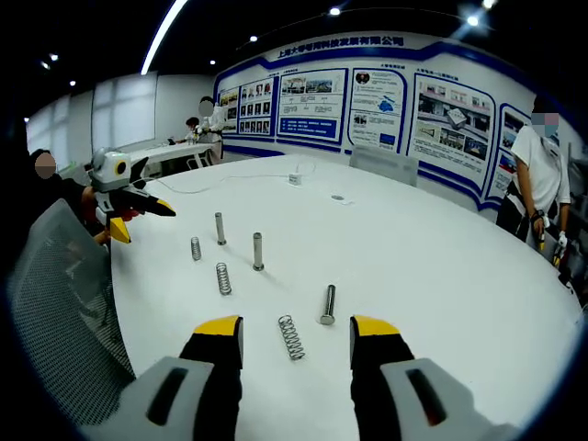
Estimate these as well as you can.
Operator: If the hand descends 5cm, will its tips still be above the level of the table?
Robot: Yes.
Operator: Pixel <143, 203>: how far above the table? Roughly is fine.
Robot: Roughly 8cm.
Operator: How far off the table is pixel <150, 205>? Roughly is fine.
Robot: Roughly 7cm.
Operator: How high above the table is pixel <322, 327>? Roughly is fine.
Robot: Roughly 0cm.
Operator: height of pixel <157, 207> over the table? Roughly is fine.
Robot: Roughly 6cm.
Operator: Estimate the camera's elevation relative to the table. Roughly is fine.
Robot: Roughly 19cm.
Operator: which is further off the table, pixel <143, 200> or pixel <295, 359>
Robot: Pixel <143, 200>.
